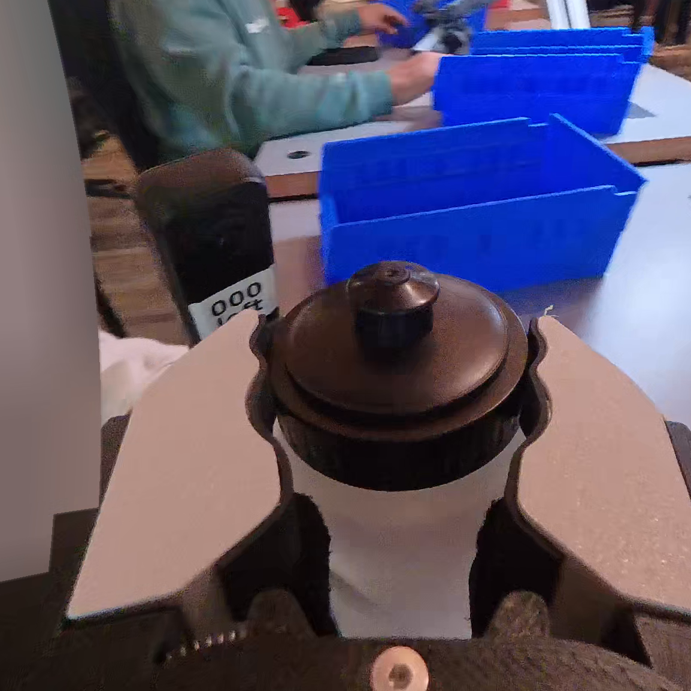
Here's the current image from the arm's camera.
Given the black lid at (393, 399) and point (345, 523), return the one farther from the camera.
Point (345, 523)
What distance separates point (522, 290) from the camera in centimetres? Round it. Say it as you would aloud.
Forty-six centimetres
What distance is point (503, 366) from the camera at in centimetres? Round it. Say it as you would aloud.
Ten centimetres
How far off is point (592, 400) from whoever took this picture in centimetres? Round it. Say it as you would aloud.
Nine centimetres
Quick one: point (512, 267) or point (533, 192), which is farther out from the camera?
Point (533, 192)
